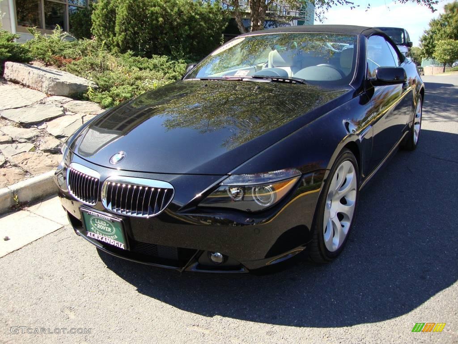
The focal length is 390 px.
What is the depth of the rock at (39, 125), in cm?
507.8
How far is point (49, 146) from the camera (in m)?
4.684
